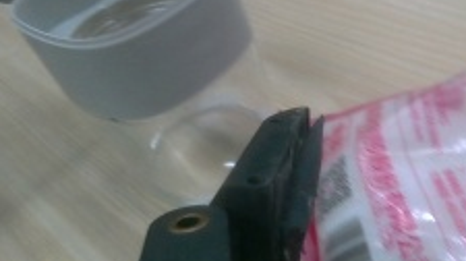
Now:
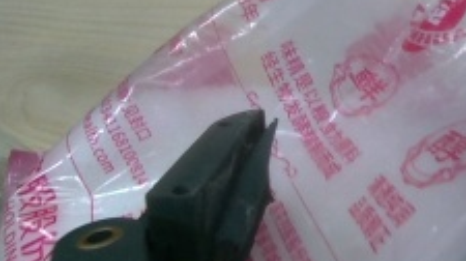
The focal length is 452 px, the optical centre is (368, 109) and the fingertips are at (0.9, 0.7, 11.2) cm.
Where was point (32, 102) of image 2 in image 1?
[266, 75]
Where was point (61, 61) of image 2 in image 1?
[279, 48]
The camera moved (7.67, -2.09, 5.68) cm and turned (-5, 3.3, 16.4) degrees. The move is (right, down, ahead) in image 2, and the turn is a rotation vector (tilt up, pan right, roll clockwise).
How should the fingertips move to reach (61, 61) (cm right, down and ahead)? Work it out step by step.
In image 1: (279, 48)
Lens distortion: small
Without the rotation = (279, 48) rotated by (5, -3.3, -16.4) degrees = (231, 39)
Disparity in x = 231 - 61 = 170 px
Pixels from centre = 231 - 368 = -137 px
Depth = (focal length * move right - pixels from centre * move ahead) / disparity = (452 * 7.67 - (-137) * 5.68) / 170 = (3466.84 - (-778.16)) / 170 = 4245 / 170 = 25.0 cm
Right of the camera ~ -17.2 cm
Down from the camera ~ -2.7 cm
Offset = (right, down, depth) - fingertips = (-17.2, -2.7, 25.0) - (0.9, 0.7, 11.2) = (-18.1, -3.4, 13.8) cm
Between the fingers? no
